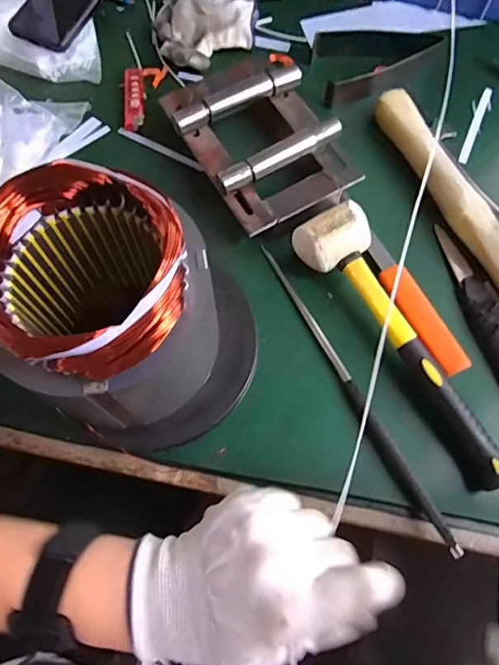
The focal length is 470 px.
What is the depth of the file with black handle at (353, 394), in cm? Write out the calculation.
Opposite edges: (261, 248), (461, 558)
Physical size ≈ 33.4 cm
Size in the image = sqrt((461 - 261)^2 + (558 - 248)^2) = 369 px
Distance from the camera = focal length * physical size / size in the image = 470 * 33.4 / 369 = 42.5 cm
